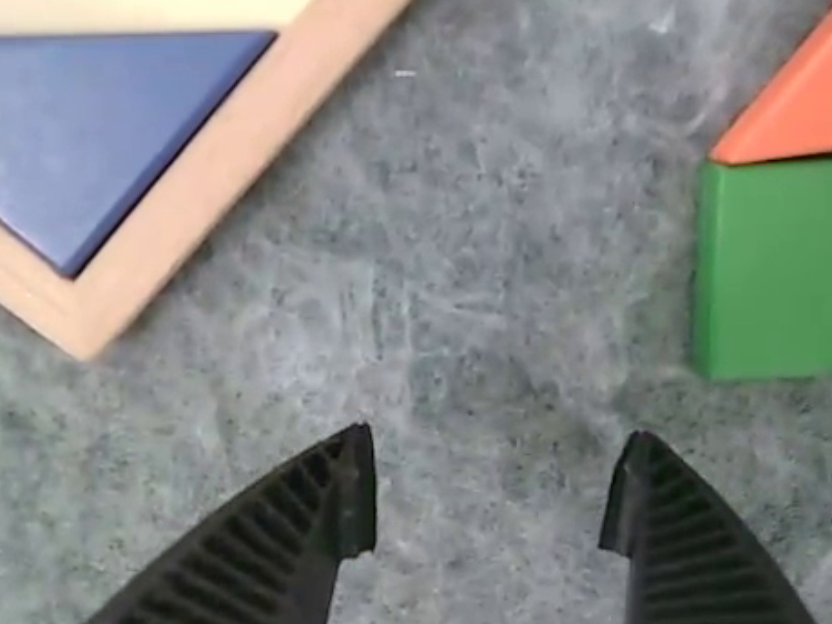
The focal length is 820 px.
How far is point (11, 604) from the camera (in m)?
0.150
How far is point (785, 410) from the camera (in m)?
0.147
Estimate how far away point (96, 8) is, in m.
0.121
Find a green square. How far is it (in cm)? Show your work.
Pixel: (814, 243)
Edges: (815, 160), (815, 374)
Span in the image = 374 − 160 = 214 px
Physical span ≈ 3.5 cm
Depth = focal length × physical span ÷ span in the image = 820 × 3.5 ÷ 214 = 13.4 cm
